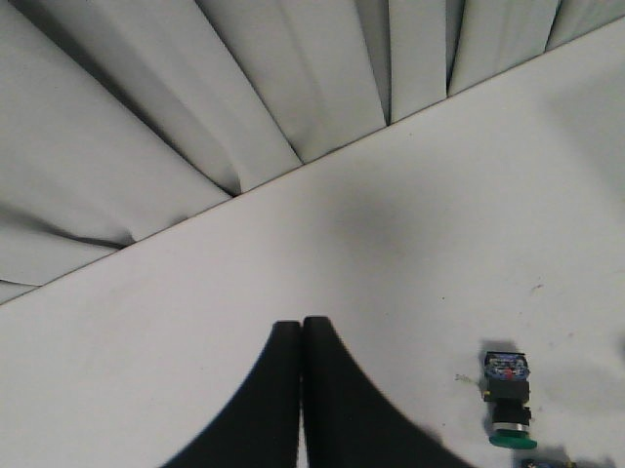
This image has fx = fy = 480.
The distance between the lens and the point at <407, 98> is 549 mm.
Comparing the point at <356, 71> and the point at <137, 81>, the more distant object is the point at <356, 71>.
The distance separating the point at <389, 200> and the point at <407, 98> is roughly 117 mm.
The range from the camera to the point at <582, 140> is 524 mm.
